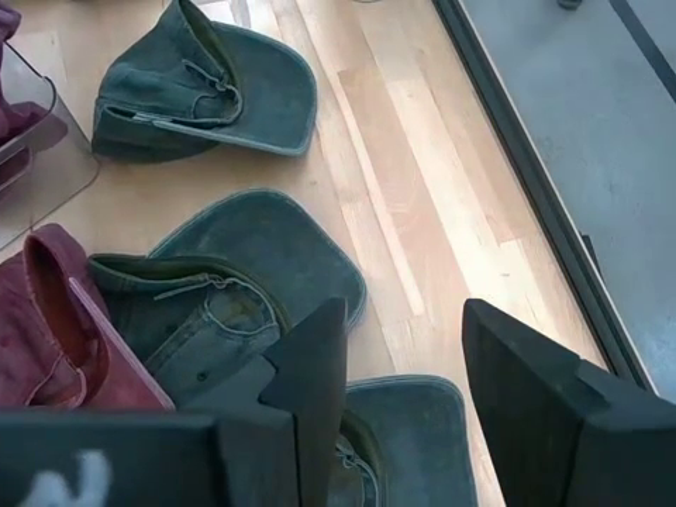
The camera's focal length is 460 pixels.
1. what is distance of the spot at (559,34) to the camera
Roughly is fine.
approximately 190 cm
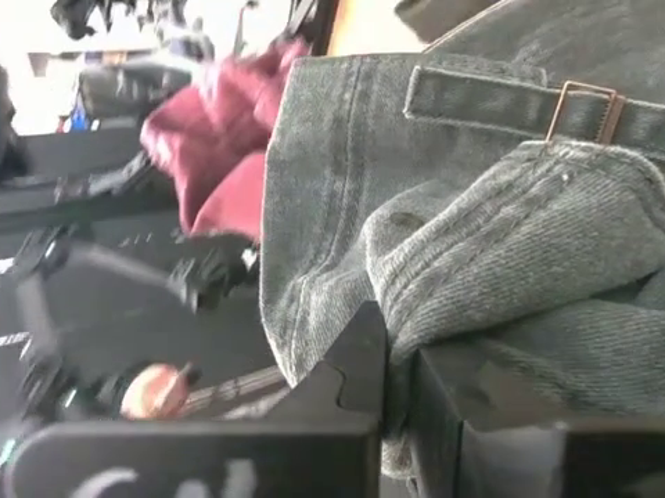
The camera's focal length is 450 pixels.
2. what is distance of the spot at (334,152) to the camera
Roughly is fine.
approximately 14 cm
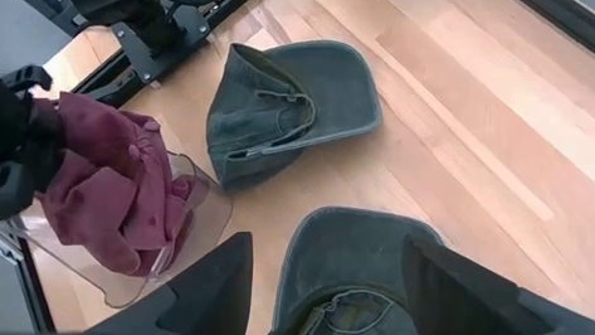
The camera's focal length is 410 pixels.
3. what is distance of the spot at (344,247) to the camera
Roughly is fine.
approximately 41 cm
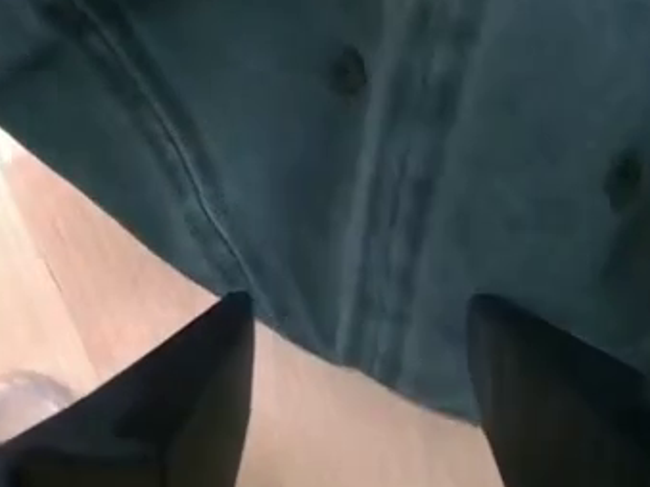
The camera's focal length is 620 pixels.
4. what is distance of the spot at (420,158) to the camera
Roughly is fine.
approximately 11 cm
